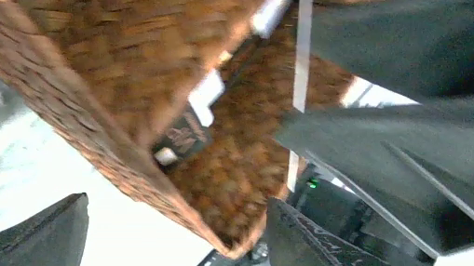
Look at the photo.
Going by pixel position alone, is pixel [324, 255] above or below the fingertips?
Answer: Below.
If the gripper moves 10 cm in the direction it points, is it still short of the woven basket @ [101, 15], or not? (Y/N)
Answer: N.
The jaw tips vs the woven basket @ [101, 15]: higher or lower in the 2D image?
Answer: Lower.
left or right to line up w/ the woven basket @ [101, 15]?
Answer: Left.
